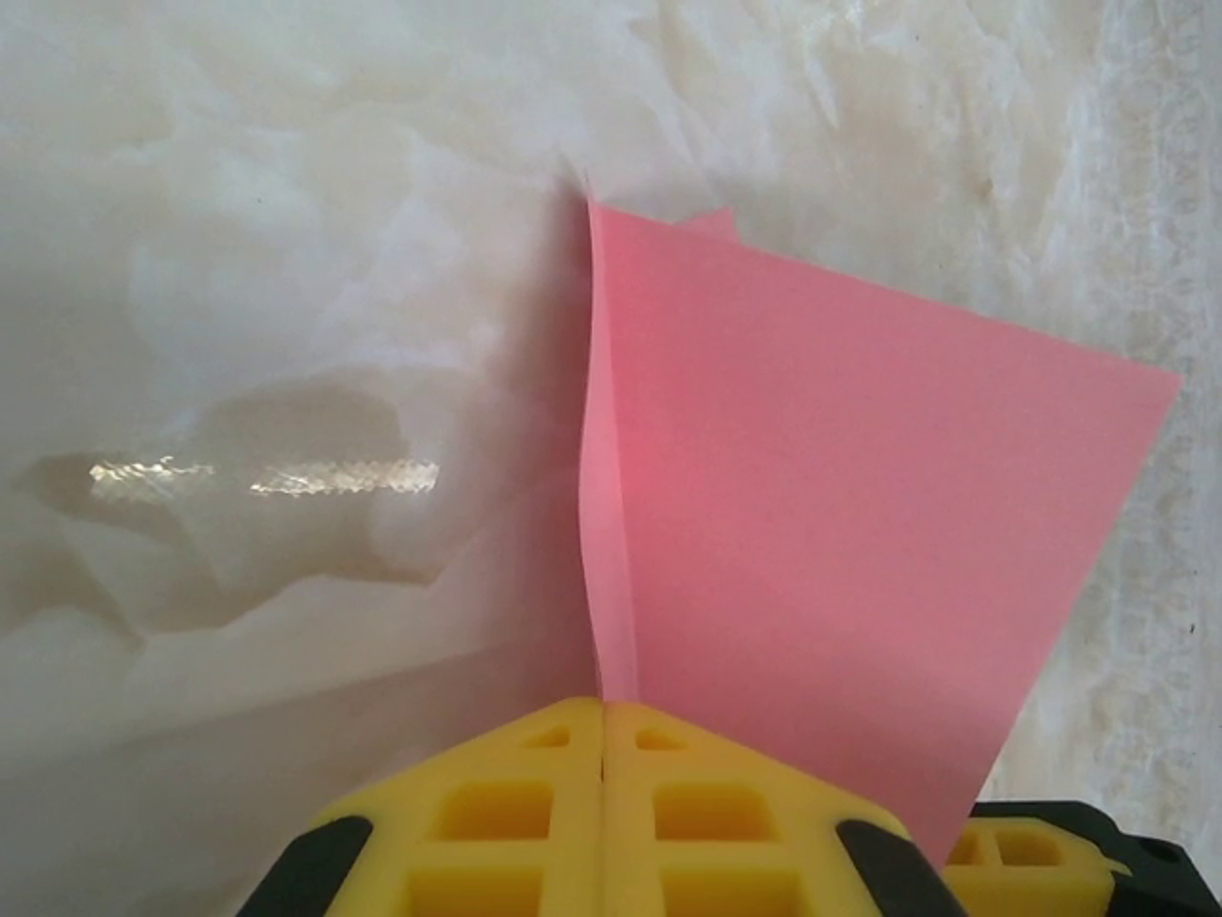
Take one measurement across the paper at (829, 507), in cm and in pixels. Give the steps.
True span ≈ 7.4 cm
Edges: (591, 392), (1063, 622)
Span in the image = √((1063 − 591)² + (622 − 392)²) = 525 px
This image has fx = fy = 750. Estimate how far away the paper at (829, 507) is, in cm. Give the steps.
Distance = focal length × true span / span in the image = 750 × 7.4 / 525 = 10.6 cm
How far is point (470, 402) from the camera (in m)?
0.105
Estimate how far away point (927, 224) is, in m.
0.194
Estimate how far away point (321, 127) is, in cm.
9.0
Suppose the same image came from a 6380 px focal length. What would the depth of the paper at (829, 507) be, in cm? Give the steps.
Distance = focal length × true span / span in the image = 6380 × 7.4 / 525 = 89.9 cm
